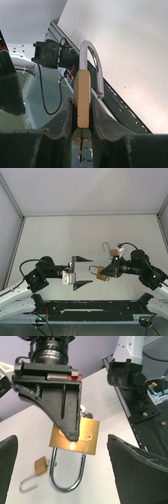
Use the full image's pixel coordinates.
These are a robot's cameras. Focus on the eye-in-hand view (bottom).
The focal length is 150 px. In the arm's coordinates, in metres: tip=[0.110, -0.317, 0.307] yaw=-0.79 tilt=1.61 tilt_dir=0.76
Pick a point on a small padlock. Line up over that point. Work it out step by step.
Small padlock: at (40, 466)
Spot straight below the gripper: (132, 503)
Offset right in the picture ≈ -0.269 m
Offset up in the picture ≈ 0.149 m
Picture right, in the arm's axes = (cos(yaw), sin(yaw)) = (cos(-0.79), sin(-0.79)) = (0.704, -0.710)
Picture up, in the arm's axes = (-sin(yaw), cos(yaw)) = (0.710, 0.704)
Move = offset right × picture right + offset up × picture up = -0.269 × (0.704, -0.710) + 0.149 × (0.710, 0.704) = (-0.084, 0.296) m
Goal = tip + move = (0.110, -0.317) + (-0.084, 0.296) = (0.026, -0.021) m
Distance to move = √((-0.084)² + 0.296²) = 0.308 m
Lined up before the move (within 0.02 m)? 0.308 ≥ 0.02, so no
